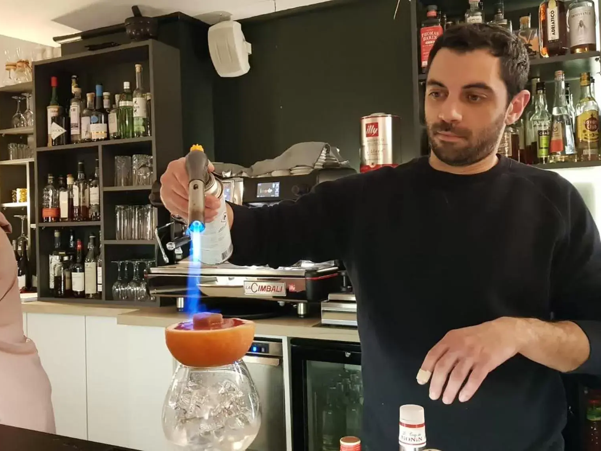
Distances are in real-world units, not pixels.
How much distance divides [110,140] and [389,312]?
1879mm

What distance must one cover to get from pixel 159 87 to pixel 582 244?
195 centimetres

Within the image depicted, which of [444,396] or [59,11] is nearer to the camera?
[444,396]

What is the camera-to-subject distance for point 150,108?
256 centimetres

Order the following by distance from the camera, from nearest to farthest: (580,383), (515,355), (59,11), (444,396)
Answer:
(444,396) → (515,355) → (580,383) → (59,11)

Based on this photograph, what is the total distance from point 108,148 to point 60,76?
0.57m

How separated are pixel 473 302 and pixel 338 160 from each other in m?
1.32

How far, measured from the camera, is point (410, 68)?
246 centimetres

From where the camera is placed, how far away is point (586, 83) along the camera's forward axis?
193cm

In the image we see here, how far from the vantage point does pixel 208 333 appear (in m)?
0.60

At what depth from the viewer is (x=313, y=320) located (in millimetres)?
2100

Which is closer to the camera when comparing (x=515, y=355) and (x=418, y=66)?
(x=515, y=355)

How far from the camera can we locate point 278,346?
2015 millimetres

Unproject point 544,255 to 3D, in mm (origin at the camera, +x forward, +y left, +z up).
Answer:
(1122, -473, -59)

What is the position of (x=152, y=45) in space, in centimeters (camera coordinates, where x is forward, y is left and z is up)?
(250, 64, 78)

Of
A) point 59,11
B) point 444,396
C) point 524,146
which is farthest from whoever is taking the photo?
point 59,11

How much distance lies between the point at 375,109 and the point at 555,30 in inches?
31.9

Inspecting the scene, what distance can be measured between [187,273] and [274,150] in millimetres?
829

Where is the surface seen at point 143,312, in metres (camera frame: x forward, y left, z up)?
(2.40, 0.65, -0.36)

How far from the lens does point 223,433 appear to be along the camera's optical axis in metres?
0.70

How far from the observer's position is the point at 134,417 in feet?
7.77

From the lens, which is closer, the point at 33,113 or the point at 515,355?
the point at 515,355

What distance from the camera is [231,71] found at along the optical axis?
276 cm
